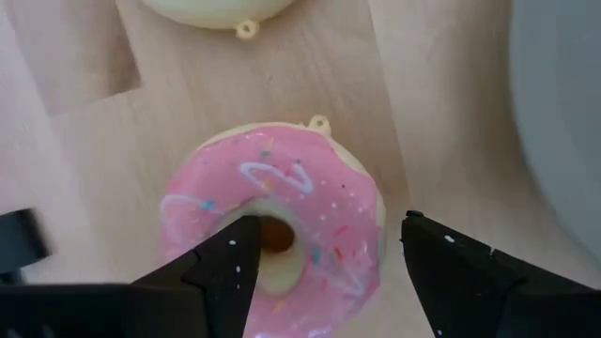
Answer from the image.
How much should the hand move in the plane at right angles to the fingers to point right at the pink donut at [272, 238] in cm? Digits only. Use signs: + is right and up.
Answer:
(-2.1, -0.4)
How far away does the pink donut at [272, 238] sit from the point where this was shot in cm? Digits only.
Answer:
10.6
